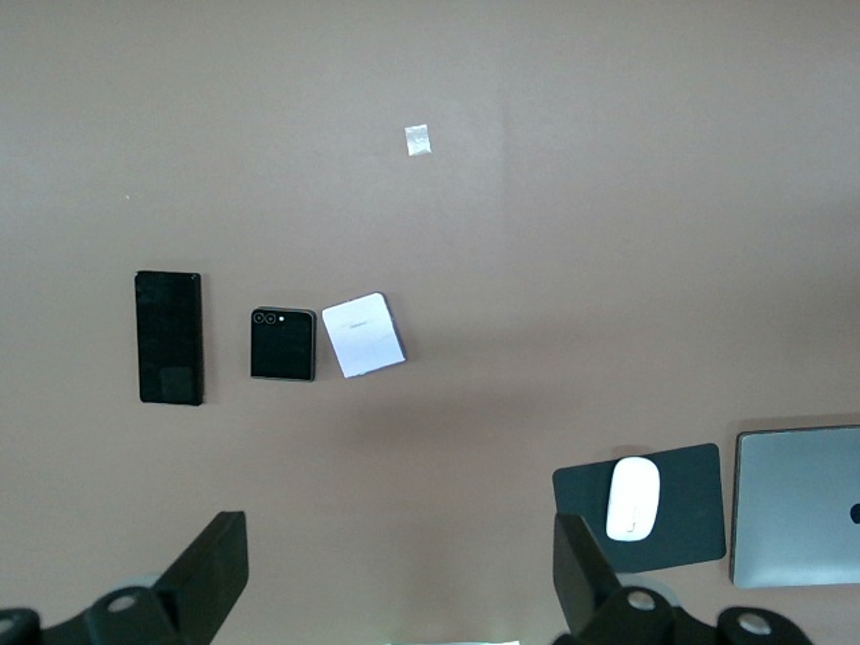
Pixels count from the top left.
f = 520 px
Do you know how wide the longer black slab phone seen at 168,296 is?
3 in
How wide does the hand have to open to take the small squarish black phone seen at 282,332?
3 in
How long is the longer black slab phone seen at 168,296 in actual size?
6 in
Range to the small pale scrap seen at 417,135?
22 in
